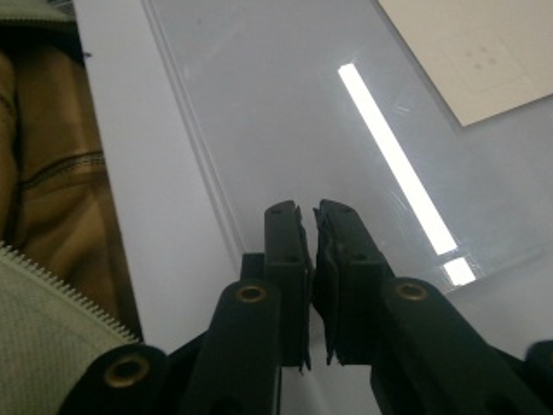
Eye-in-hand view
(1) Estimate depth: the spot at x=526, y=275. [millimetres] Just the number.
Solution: 141
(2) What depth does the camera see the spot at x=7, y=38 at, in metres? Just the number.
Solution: 0.201
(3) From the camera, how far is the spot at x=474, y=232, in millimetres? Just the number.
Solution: 155
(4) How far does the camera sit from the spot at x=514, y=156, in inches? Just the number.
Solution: 6.6
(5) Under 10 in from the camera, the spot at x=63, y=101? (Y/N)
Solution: Y
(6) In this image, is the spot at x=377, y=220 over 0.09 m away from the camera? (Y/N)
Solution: Y
